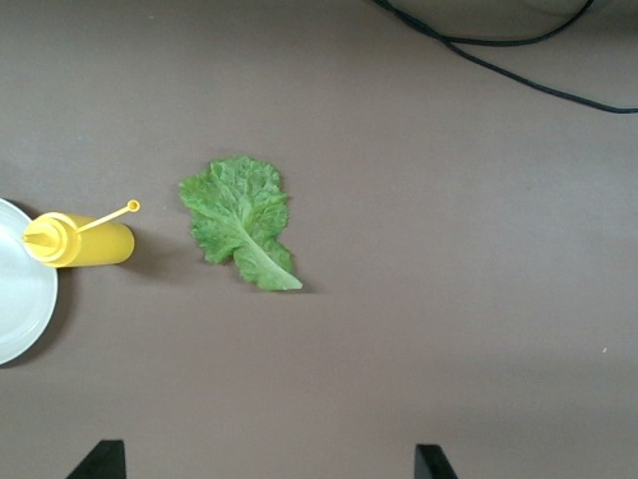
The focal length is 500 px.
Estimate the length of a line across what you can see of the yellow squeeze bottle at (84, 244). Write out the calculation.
Real span ≈ 4.6 cm
Opposite edges: (80, 215), (87, 265)
Span in the image = √((87 − 80)² + (265 − 215)²) = 50 px
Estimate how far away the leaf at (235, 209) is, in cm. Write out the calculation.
Real span ≈ 13.8 cm
Opposite edges: (227, 159), (247, 281)
Span in the image = √((247 − 227)² + (281 − 159)²) = 124 px
Distance = focal length × real span / span in the image = 500 × 13.8 / 124 = 55.6 cm
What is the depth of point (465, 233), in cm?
56.1
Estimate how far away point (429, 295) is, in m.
0.56
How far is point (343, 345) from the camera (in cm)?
56.8
